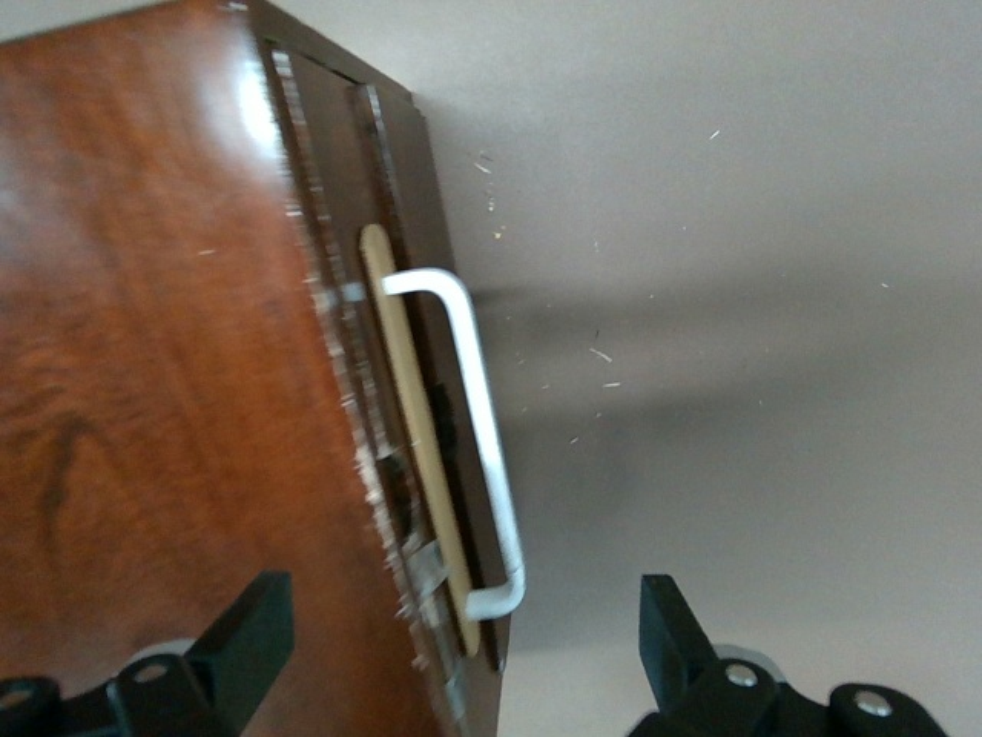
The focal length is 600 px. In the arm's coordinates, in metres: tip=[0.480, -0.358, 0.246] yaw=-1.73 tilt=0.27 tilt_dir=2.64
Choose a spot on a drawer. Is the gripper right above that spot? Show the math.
Drawer: pixel (402, 461)
Going straight down, the gripper lands at: (491, 449)
Error right in the image ≈ -0.032 m
Error up in the image ≈ 0.007 m (as if seen from straight overhead; perspective puts the point's pixel below the landing spot)
Image right, in the arm's axes = (cos(yaw), sin(yaw)) = (cos(-1.73), sin(-1.73)) = (-0.159, -0.987)
Image up, in the arm's axes = (-sin(yaw), cos(yaw)) = (0.987, -0.159)
Move = error right · image right + error up · image up = -0.032 · (-0.159, -0.987) + 0.007 · (0.987, -0.159) = (0.012, 0.030) m
Target = tip + move = (0.480, -0.358) + (0.012, 0.030) = (0.492, -0.328) m
Length of the move = √(0.012² + 0.030²) = 0.032 m
Lined up (within 0.02 m)? 0.032 ≥ 0.02, so no
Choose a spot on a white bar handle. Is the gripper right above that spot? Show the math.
White bar handle: pixel (490, 439)
Going straight down, the gripper lands at: (491, 449)
Error right in the image ≈ -0.001 m
Error up in the image ≈ 0.005 m
Image right, in the arm's axes = (cos(yaw), sin(yaw)) = (cos(-1.73), sin(-1.73)) = (-0.159, -0.987)
Image up, in the arm's axes = (-sin(yaw), cos(yaw)) = (0.987, -0.159)
Move = error right · image right + error up · image up = -0.001 · (-0.159, -0.987) + 0.005 · (0.987, -0.159) = (0.005, 0.000) m
Target = tip + move = (0.480, -0.358) + (0.005, 0.000) = (0.485, -0.358) m
Length of the move = √(0.005² + 0.000²) = 0.005 m
Lined up (within 0.02 m)? 0.005 < 0.02, so yes
